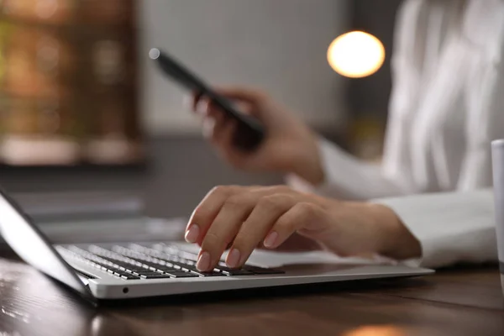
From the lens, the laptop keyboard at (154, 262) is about 62 cm away.
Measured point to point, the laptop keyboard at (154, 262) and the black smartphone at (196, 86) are 34 cm apart.
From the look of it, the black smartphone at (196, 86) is 94 cm from the camera.
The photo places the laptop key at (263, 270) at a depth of 59 cm.
